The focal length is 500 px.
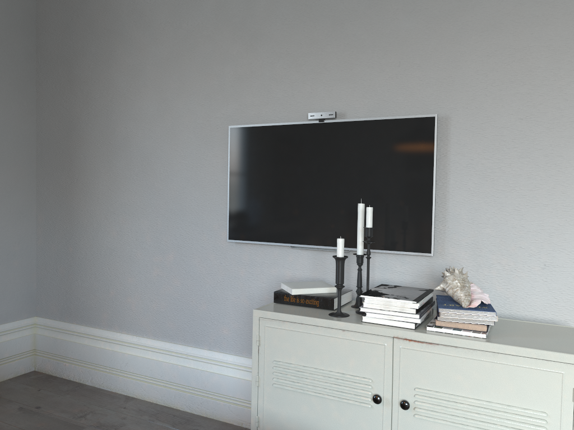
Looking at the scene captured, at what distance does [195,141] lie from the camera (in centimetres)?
275

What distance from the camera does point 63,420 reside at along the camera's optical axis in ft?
8.64

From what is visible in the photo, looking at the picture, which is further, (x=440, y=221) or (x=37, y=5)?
(x=37, y=5)

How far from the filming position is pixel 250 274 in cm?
260

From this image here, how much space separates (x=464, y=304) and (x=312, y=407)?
2.26 ft

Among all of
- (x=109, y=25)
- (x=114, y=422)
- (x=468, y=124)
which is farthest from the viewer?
(x=109, y=25)

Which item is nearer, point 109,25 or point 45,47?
point 109,25

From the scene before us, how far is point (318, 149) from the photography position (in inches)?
93.2

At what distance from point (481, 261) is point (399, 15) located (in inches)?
44.6

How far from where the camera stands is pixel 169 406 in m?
2.83

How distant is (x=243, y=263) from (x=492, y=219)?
124 centimetres

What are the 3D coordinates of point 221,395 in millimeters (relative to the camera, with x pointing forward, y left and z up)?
(2659, 349, -984)

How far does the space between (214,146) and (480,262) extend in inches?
57.5

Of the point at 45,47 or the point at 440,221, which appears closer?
the point at 440,221

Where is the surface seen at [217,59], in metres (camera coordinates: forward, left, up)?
(2.67, 0.37, 0.82)

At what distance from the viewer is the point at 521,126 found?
200 cm

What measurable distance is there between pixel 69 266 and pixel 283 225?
1.63 metres

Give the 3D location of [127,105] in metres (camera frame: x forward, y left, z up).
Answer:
(2.97, 0.95, 0.64)

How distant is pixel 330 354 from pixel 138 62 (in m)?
2.06

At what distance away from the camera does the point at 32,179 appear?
335cm

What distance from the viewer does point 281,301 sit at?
210 centimetres

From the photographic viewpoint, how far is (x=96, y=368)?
10.1 ft

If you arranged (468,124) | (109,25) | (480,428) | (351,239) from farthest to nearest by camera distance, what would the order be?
(109,25) > (351,239) > (468,124) > (480,428)
